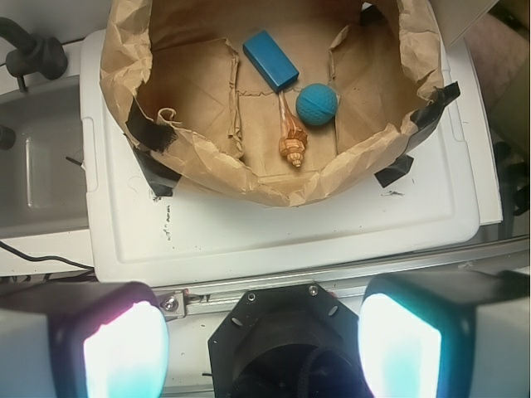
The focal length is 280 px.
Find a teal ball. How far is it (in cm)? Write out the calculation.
Pixel: (317, 104)
Opposite edges: (311, 125), (322, 84)
Span in the image = √((322 − 311)² + (125 − 84)²) = 42 px
Physical span ≈ 4.0 cm
Distance from the camera = focal length × physical span / span in the image = 280 × 4.0 / 42 = 26.7 cm
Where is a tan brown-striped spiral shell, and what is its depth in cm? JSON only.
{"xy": [291, 141], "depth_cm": 26.3}
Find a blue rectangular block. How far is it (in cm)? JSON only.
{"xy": [270, 60], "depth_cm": 28.1}
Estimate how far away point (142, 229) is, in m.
0.29
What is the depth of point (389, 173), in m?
0.28
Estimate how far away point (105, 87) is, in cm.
19.5
